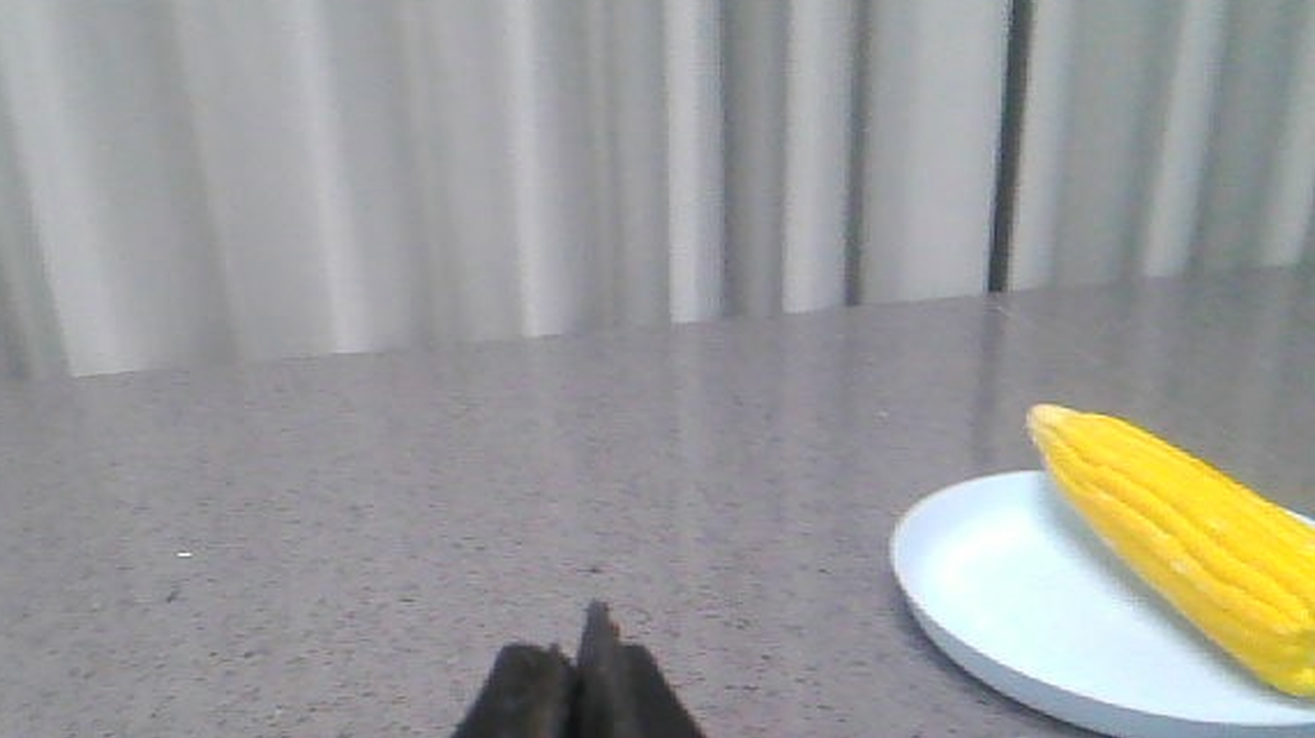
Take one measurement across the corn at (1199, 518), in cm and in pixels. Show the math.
Real span ≈ 5.1 cm
Edges: (1149, 581), (1231, 479)
Span in the image = √((1231 - 1149)² + (581 - 479)²) = 131 px
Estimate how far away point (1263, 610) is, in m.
0.38
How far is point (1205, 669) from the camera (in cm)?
40.1
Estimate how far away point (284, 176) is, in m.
0.74
